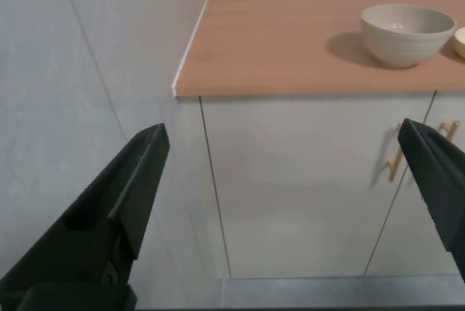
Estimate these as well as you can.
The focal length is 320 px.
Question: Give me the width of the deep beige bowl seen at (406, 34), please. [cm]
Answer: 13.1 cm

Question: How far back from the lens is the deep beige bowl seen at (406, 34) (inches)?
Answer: 17.7 in

